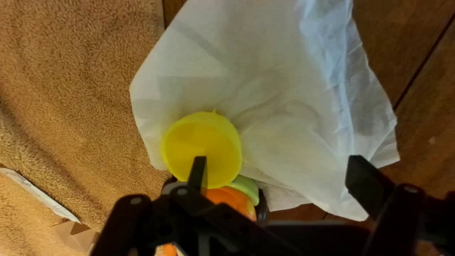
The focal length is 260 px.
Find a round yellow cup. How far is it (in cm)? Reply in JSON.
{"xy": [199, 137], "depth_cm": 18.3}
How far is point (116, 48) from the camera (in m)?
0.183
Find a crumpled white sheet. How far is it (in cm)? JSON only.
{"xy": [269, 88], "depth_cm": 18.5}
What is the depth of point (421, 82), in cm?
18.1
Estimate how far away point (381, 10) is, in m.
0.158
